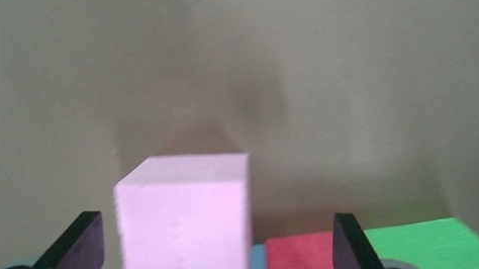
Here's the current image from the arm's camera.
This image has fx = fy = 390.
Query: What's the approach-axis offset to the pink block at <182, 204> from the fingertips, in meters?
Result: 0.020 m.
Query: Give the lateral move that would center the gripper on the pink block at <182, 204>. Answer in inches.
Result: Left: 0.7 in.
